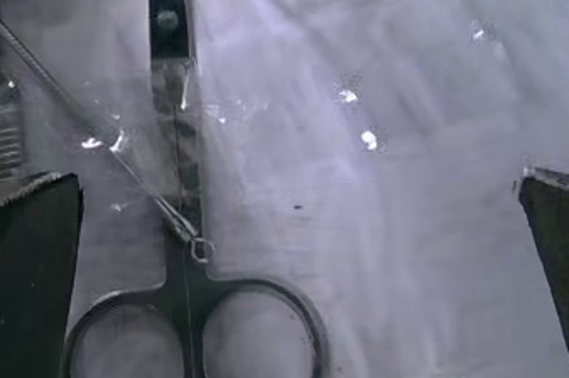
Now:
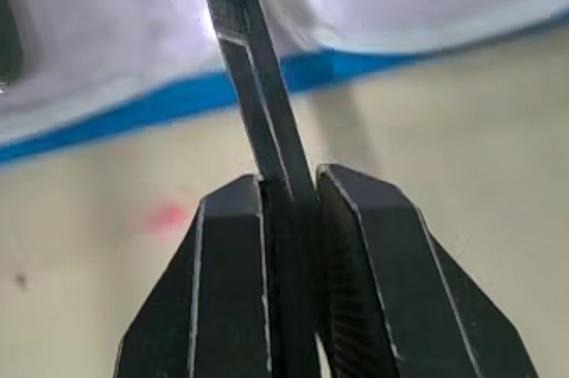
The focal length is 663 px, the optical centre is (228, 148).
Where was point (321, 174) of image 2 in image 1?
on the gripper
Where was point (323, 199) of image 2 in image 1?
on the gripper
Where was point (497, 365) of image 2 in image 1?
on the gripper
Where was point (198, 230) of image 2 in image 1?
on the gripper
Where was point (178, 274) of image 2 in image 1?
on the gripper
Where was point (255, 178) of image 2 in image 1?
on the gripper
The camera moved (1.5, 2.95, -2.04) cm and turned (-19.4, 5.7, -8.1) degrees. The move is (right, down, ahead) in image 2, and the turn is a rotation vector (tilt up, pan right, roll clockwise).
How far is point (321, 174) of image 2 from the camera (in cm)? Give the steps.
Same point in image 1: it moves with the camera, so can't triangulate
Estimated depth ≈ 9.4 cm
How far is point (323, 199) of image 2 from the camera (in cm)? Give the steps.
Same point in image 1: it moves with the camera, so can't triangulate
Estimated depth ≈ 9.1 cm
